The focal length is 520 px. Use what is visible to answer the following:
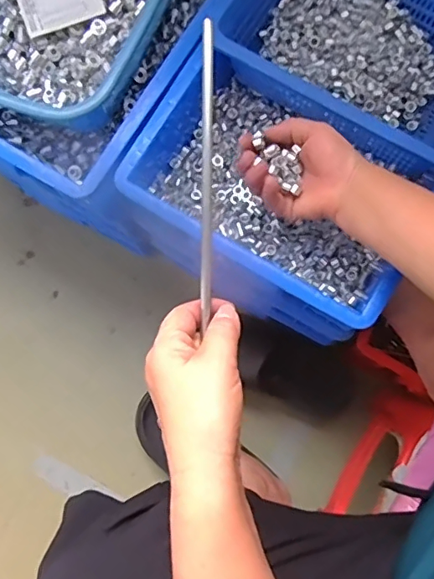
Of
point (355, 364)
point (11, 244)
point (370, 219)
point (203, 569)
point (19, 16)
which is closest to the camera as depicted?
point (203, 569)

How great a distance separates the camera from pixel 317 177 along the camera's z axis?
1.672 feet

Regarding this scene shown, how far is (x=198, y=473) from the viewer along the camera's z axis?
30.3 centimetres

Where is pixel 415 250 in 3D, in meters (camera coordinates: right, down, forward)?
(0.161, -0.031, 0.417)

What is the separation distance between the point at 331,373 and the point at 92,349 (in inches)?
14.80

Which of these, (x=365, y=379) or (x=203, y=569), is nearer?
(x=203, y=569)

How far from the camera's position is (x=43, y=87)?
598 mm

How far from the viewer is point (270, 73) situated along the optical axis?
0.535 metres

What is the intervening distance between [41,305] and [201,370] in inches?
23.06

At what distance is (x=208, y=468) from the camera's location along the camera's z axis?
0.305 meters

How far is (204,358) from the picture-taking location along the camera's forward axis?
331 mm

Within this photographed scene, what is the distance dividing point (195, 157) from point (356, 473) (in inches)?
18.03

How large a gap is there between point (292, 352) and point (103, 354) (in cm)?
30.1

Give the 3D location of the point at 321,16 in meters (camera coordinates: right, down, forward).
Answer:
(0.124, -0.321, 0.618)

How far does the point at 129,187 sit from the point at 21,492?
543 millimetres

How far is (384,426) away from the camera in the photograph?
0.717m

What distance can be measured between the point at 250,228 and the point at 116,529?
350mm

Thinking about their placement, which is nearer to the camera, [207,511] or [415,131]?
[207,511]

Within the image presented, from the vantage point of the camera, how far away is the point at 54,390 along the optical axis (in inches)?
32.46

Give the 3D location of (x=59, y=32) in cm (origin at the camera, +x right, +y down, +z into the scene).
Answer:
(-18.2, -29.6, 61.3)

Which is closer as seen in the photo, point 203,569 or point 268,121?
point 203,569

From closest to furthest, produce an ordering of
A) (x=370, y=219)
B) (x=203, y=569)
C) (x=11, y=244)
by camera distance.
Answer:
(x=203, y=569)
(x=370, y=219)
(x=11, y=244)

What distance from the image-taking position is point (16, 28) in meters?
0.616
